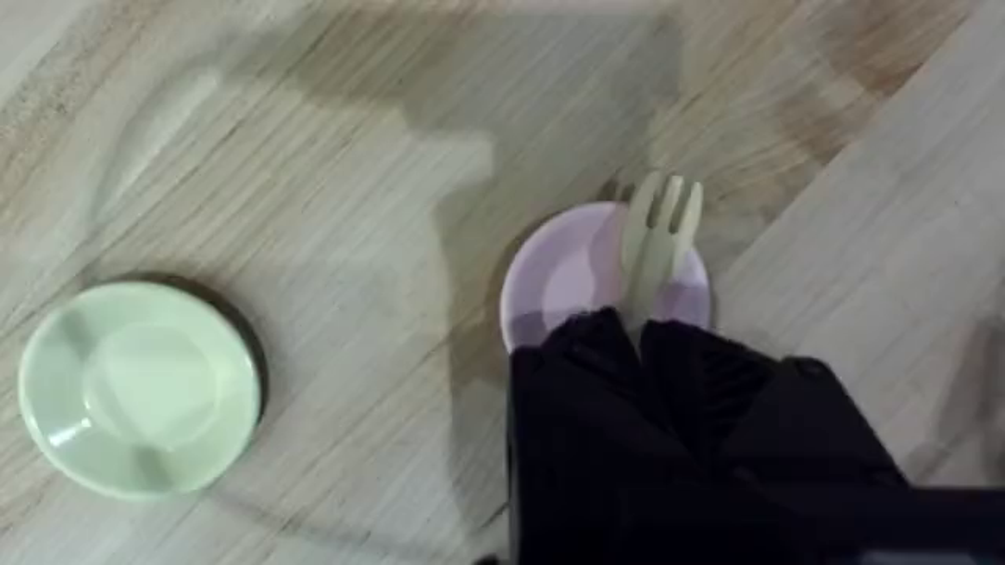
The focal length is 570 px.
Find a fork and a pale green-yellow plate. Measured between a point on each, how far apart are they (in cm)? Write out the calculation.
Fork: pixel (655, 237), depth ≈ 20.5 cm
Pale green-yellow plate: pixel (140, 386), depth ≈ 20.3 cm
Difference in the image plane ≈ 19.1 cm
Depth difference = 20.5 - 20.3 = 0.2 cm
Total distance = √(difference in the image plane² + depth difference²) = √(19.1² + 0.2²) = 19.1 cm
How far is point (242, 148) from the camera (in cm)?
20.0
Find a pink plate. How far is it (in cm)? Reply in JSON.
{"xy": [548, 275], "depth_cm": 21.1}
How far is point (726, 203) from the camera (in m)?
0.221
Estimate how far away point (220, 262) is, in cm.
20.5
